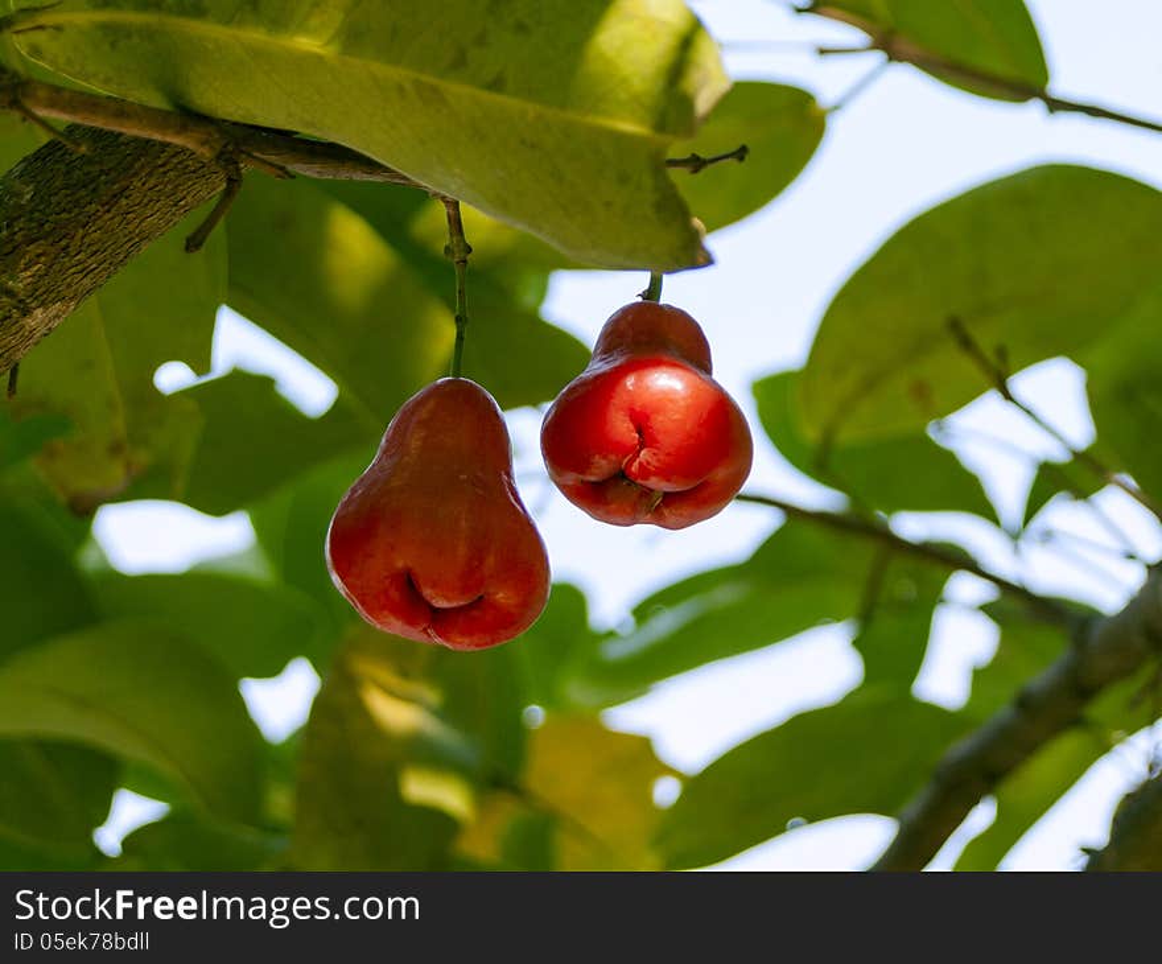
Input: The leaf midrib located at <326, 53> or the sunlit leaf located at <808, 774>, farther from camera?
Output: The sunlit leaf, it's more distant.
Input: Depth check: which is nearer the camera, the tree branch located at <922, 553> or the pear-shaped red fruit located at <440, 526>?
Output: The pear-shaped red fruit is in front.
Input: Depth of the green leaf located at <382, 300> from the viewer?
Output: Its depth is about 638 mm.
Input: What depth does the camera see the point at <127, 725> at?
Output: About 700 mm from the camera.
